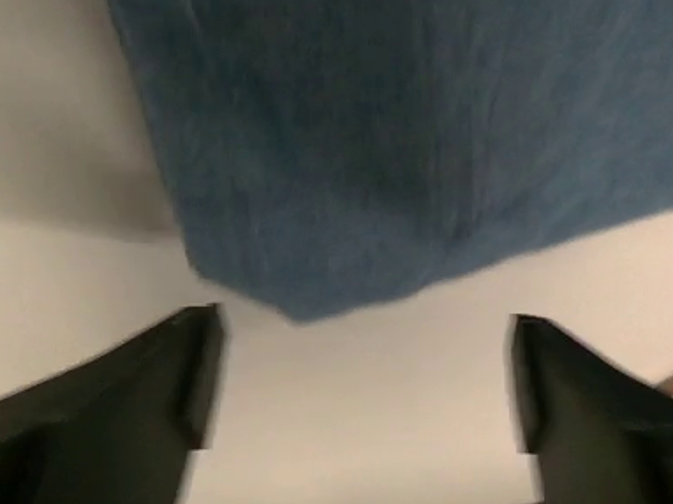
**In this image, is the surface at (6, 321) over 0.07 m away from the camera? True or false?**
True.

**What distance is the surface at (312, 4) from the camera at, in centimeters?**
It's about 12.2 cm away.

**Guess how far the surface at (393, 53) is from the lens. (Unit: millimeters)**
That's 133 mm.

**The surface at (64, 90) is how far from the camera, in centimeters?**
12.6 cm, roughly.

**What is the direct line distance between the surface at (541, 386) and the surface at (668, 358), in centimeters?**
19.2 cm

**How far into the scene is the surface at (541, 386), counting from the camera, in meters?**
Approximately 0.112 m.

